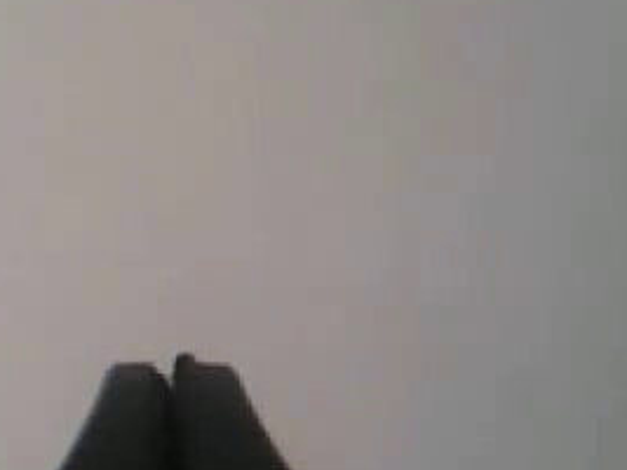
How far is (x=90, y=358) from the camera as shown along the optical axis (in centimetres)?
28.8

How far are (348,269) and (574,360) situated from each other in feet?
0.20

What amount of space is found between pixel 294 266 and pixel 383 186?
0.03 meters

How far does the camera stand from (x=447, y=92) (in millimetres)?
317

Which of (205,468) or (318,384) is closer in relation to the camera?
(205,468)

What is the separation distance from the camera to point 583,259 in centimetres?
31.4

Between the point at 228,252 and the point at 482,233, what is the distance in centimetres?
6.6

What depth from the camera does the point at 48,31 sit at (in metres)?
0.30

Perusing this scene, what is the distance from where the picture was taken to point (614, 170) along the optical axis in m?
0.32

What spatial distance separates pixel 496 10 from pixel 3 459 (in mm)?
177

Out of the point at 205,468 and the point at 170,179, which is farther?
the point at 170,179

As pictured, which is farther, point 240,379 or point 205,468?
point 240,379

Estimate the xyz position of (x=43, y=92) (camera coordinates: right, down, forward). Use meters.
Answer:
(-0.072, -0.038, 0.300)

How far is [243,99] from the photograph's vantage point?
1.011 ft

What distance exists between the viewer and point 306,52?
313 millimetres

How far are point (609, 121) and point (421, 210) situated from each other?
5.7cm

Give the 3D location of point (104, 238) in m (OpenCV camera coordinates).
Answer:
(-0.054, 0.001, 0.295)

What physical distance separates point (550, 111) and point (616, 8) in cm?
3.6

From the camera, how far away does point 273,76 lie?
31.1 cm

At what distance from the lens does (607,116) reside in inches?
12.71

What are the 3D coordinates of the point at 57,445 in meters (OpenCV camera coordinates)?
(-0.062, 0.051, 0.282)
